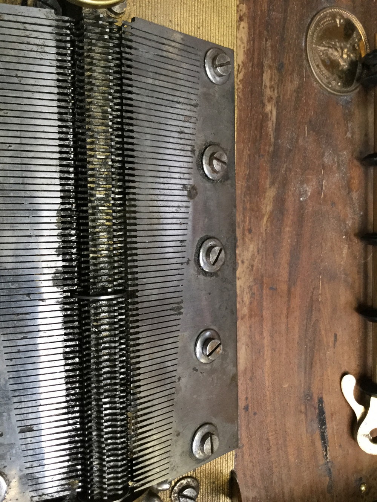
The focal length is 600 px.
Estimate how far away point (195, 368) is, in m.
0.197
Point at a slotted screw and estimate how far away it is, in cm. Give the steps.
Pixel: (218, 65)
Edges: (213, 47), (221, 83)
Size in pixels = sqrt((221 - 213)**2 + (83 - 47)**2) = 37 px
Actual size ~ 1.2 cm
Distance from the camera = focal length * actual size / size in pixels = 600 * 1.2 / 37 = 19.5 cm
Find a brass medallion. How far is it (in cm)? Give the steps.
Pixel: (336, 49)
Edges: (332, 7), (340, 94)
Size in pixels = sqrt((340 - 332)**2 + (94 - 7)**2) = 87 px
Actual size ~ 3.4 cm
Distance from the camera = focal length * actual size / size in pixels = 600 * 3.4 / 87 = 23.4 cm
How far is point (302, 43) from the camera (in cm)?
22.7
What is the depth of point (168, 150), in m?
0.189
